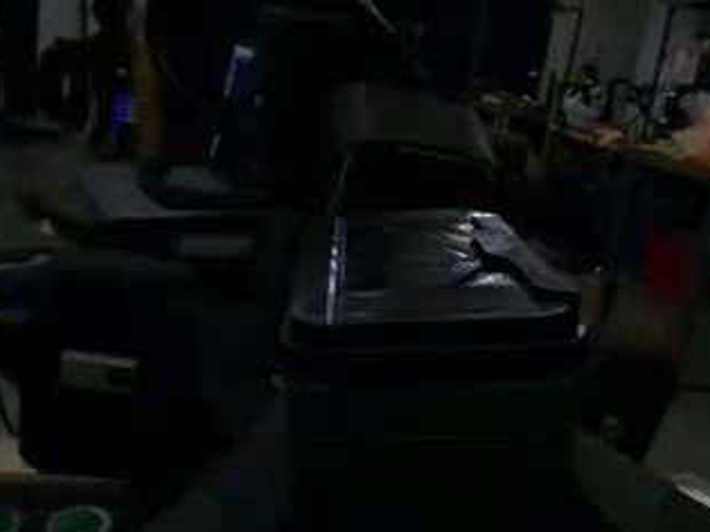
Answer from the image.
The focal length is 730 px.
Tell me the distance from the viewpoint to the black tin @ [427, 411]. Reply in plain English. In this image, the depth of the black tin @ [427, 411] is roughly 76 mm.
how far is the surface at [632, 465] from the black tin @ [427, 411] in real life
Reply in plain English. distance from the black tin @ [427, 411] to the surface at [632, 465] is roughly 25 mm
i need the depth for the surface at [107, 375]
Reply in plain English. The distance between the lens and the surface at [107, 375] is 193 mm.
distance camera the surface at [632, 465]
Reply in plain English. The range from the camera to the surface at [632, 465] is 80 mm.
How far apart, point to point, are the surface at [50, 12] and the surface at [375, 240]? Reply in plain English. The distance separating the surface at [50, 12] and the surface at [375, 240] is roughly 4926 mm.
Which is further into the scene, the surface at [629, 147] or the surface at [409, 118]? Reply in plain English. Ranking the surface at [629, 147] and the surface at [409, 118] by depth, the farther comes out as the surface at [629, 147].
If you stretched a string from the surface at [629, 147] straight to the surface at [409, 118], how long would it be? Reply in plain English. The straight-line distance between the surface at [629, 147] and the surface at [409, 118] is 3568 mm.
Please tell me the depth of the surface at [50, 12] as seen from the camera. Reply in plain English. The surface at [50, 12] has a depth from the camera of 4417 mm.
